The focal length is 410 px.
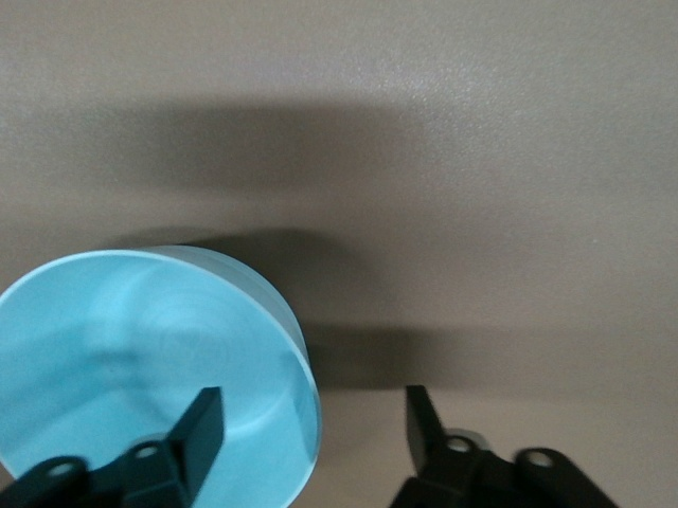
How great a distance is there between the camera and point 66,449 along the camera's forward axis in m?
0.17

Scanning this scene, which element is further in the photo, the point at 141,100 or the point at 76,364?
the point at 76,364

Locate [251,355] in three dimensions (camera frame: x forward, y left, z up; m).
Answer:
(0.185, 0.041, -0.045)

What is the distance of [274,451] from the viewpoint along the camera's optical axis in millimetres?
173

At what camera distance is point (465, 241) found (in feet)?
0.55

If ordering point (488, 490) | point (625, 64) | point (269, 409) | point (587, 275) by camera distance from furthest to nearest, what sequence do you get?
point (269, 409)
point (587, 275)
point (625, 64)
point (488, 490)

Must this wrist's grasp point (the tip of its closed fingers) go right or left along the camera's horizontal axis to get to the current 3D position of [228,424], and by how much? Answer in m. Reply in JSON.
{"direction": "left", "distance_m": 0.043}

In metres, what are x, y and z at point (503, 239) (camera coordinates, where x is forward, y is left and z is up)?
(0.166, -0.066, 0.006)

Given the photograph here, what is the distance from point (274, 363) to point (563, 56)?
16.8 centimetres

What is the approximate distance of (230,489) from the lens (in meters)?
0.17

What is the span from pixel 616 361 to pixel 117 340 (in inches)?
8.79

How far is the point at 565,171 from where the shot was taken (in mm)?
158

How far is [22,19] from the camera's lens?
0.494 ft

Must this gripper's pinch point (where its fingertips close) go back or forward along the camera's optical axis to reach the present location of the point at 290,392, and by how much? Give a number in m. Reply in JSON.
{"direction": "forward", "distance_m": 0.023}

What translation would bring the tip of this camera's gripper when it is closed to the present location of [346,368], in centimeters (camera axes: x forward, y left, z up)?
(2.3, -1.3, 0.8)

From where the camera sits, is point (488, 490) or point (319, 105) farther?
point (319, 105)

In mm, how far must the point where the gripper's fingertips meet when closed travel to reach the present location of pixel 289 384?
27

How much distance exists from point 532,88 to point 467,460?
129 millimetres

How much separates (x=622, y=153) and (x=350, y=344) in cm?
13.3

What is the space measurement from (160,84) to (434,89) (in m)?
0.10

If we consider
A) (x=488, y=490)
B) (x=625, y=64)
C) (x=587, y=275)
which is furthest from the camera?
(x=587, y=275)

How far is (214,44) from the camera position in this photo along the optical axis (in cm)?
15.0

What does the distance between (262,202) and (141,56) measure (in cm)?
7.0

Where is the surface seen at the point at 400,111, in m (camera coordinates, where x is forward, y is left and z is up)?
(0.154, -0.022, 0.054)

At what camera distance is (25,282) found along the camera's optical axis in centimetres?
13.4

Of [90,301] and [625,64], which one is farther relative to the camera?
[90,301]

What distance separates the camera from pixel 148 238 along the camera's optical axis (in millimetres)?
173
